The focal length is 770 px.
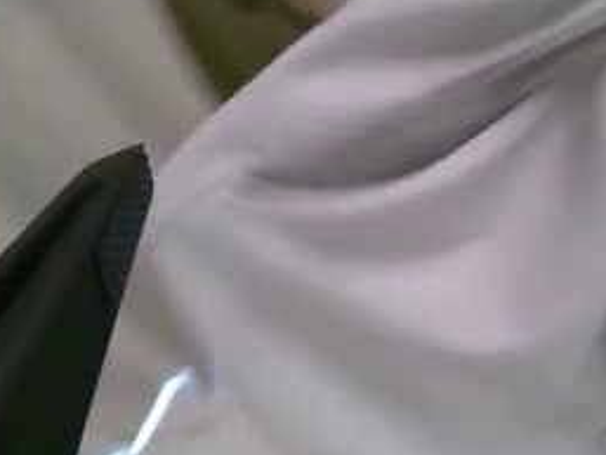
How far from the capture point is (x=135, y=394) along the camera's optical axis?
1.508m

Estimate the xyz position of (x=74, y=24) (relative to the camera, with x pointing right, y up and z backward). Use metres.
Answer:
(-0.326, 0.294, -1.128)

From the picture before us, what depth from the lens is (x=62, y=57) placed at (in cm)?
113.8

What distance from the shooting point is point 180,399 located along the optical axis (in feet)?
5.062

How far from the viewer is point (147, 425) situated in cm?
153.5

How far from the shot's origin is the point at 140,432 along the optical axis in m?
1.532

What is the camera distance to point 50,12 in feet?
3.600

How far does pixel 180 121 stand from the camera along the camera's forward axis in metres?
1.310

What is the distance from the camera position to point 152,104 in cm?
126.9

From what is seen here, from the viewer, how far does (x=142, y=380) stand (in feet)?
4.957
